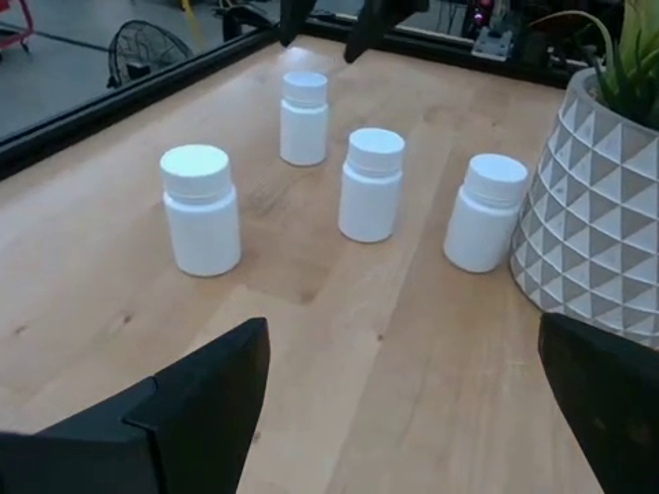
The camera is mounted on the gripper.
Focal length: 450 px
Operator: How far do you reckon point (584, 431) is from point (120, 213)? (in cm) Number only.
Robot: 31.3
Operator: Which has the larger distance to the camera, point (3, 402) or point (584, 431)?
Robot: point (3, 402)
Operator: Depth estimate for the pot at (644, 235), please. (in cm) Number only.
Robot: 20.6
Operator: Could you estimate how far point (293, 122) is from the camera? (in cm) Number only.
Robot: 36.8
Operator: For the log: distance between the pot at (644, 235) and point (293, 122)? (in cm) Number only.
Robot: 26.3
Operator: How much distance lies between point (186, 188) and point (461, 383), point to point? (in cm) Number only.
Robot: 17.7
Operator: how far away is point (461, 383) from the camera in this shot
(in cm) Number only.
Robot: 22.7
